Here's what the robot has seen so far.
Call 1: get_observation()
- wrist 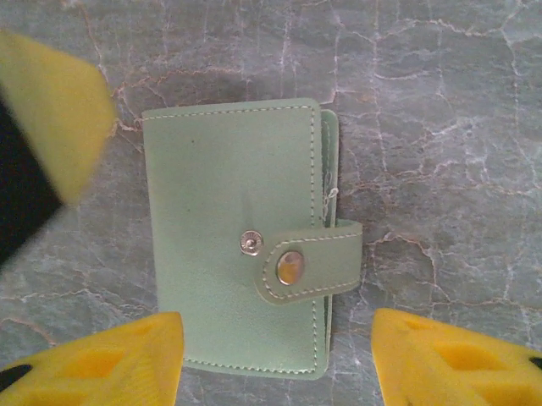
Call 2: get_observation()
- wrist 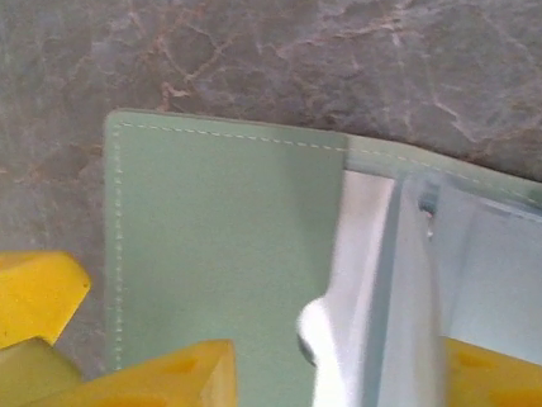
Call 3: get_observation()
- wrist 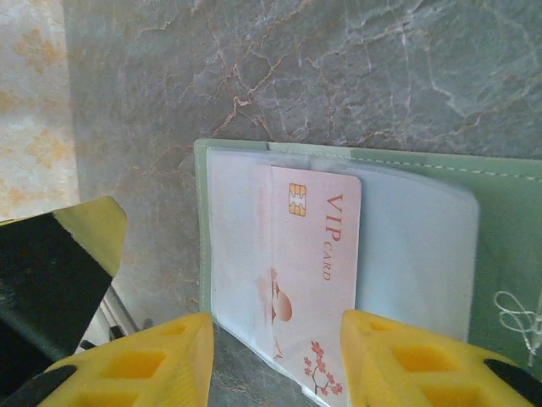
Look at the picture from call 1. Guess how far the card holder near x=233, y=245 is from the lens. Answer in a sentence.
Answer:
It's about 5.1 inches away.
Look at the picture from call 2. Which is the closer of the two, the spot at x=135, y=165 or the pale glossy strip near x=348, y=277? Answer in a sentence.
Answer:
The nearer one is the pale glossy strip near x=348, y=277.
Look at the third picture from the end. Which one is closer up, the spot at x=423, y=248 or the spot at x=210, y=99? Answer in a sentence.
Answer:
The spot at x=423, y=248 is closest.
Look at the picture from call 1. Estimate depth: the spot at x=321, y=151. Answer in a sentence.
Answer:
It's roughly 4.8 inches from the lens.
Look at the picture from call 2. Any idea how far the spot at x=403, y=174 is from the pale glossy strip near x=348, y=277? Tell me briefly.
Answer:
Approximately 1.4 inches.
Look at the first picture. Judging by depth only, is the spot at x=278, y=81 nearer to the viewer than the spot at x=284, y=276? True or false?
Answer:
false
